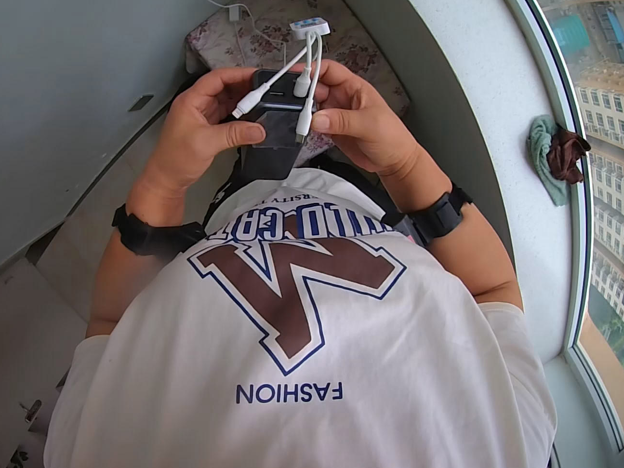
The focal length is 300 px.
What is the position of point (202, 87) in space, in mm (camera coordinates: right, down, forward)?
(-90, -128, 220)

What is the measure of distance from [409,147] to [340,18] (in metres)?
0.578

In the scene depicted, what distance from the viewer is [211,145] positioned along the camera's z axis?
8.87 inches

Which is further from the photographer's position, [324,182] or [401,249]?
[324,182]

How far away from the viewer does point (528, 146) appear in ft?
1.194

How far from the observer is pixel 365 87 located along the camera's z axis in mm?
245

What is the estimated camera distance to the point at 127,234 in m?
0.252

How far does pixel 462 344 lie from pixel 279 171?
24.9 centimetres

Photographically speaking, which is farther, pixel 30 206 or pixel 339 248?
pixel 30 206

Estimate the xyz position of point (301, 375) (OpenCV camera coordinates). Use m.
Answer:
(-0.004, 0.087, 0.169)

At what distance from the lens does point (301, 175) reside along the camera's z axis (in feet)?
1.375

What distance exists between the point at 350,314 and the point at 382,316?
2.3 cm

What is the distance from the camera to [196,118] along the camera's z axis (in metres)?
0.223

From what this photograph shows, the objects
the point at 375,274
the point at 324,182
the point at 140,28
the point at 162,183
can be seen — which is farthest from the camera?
the point at 140,28

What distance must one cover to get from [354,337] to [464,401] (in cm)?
9.0

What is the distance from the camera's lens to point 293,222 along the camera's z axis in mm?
269

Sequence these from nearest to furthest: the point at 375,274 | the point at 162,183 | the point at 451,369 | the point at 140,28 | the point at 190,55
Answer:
the point at 451,369 < the point at 375,274 < the point at 162,183 < the point at 140,28 < the point at 190,55

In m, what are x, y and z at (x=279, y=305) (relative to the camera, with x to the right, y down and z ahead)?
(-0.021, 0.048, 0.195)

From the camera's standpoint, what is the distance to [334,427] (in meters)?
0.146

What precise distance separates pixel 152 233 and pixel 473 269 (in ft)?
1.077

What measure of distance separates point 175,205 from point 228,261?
0.356 ft

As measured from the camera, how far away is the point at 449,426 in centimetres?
14.1
